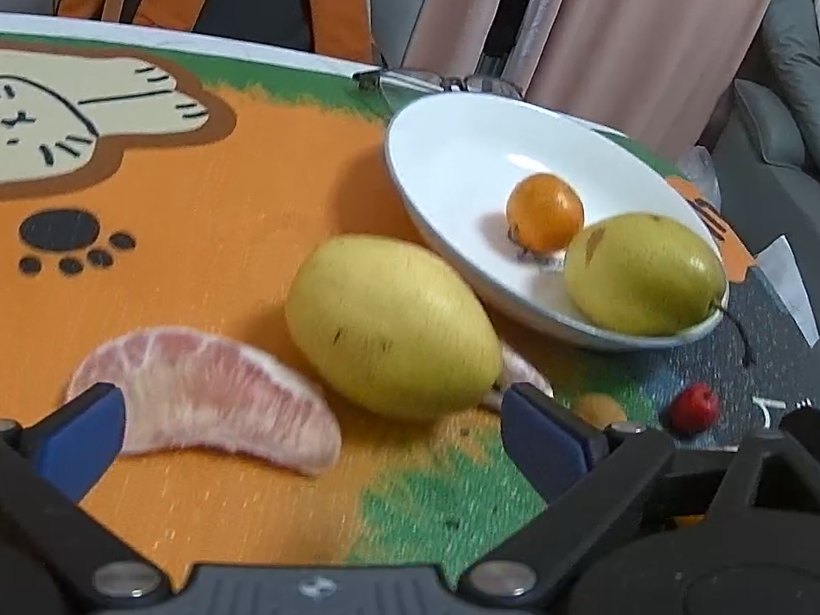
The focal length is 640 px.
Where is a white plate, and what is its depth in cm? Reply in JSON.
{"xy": [460, 147], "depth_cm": 37.1}
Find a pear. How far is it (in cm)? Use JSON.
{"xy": [644, 274], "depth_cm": 25.2}
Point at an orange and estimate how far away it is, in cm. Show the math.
Position in the image: (544, 212)
Edge pixels: (518, 248), (567, 182)
Size in the image = sqrt((567 - 518)**2 + (248 - 182)**2) = 82 px
True size ~ 4.3 cm
Distance from the camera = focal length * true size / size in the image = 640 * 4.3 / 82 = 33.6 cm
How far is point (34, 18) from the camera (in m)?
0.438
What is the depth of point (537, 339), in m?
0.289
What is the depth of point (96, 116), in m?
0.352
